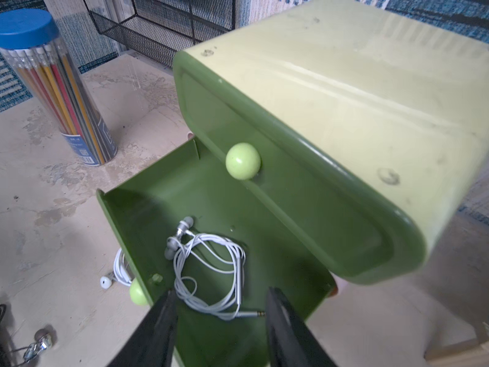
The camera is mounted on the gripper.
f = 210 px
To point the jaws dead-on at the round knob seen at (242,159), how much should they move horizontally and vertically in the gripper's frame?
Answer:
right: 1.3 cm / up: 3.9 cm
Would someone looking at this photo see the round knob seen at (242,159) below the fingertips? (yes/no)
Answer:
no
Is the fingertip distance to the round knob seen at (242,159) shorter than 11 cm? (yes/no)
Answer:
yes
